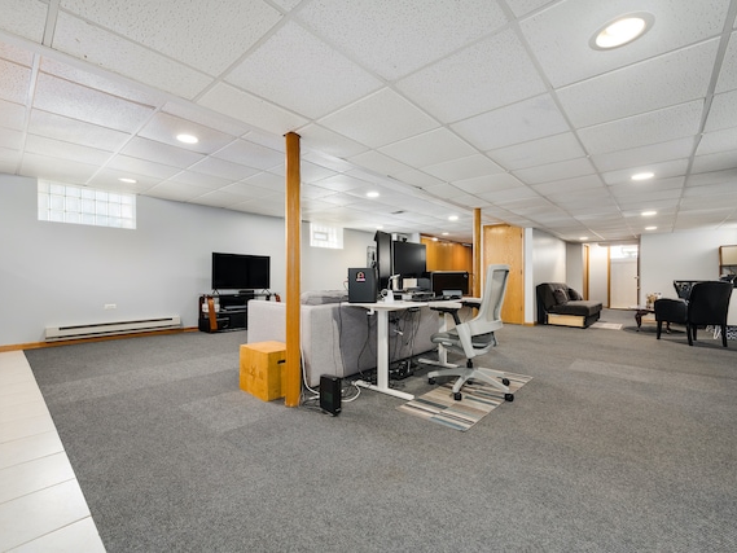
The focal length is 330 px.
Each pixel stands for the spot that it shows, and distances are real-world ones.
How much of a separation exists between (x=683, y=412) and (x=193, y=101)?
4.90 meters

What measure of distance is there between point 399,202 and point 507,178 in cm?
226

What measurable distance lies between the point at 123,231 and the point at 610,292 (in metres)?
16.1

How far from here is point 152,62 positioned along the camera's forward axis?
7.12ft

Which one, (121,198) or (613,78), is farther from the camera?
(121,198)

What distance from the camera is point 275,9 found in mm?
1752

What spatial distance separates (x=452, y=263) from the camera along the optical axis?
12.7 m

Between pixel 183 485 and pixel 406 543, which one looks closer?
pixel 406 543

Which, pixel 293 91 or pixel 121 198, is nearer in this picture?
pixel 293 91

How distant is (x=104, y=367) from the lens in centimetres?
404

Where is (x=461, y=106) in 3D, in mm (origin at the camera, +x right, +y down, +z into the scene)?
(760, -1396, 2774)

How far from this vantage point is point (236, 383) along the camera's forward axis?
3.53 metres

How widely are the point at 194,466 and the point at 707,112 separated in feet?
15.2

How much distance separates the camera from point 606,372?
13.8 feet

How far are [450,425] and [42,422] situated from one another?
3.13 meters

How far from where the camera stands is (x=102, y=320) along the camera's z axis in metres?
5.71

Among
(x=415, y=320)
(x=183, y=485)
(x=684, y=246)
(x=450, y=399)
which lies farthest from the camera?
(x=684, y=246)

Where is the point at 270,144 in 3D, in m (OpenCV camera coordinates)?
(-1.10, -1.46, 3.65)

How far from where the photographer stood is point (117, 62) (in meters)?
2.17

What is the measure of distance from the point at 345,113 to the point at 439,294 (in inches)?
97.3

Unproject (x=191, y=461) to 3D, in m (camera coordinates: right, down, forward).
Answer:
(-1.10, 1.14, 2.01)

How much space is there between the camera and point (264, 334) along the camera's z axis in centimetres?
404

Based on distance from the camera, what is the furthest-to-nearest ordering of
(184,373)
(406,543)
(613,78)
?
(184,373) > (613,78) > (406,543)
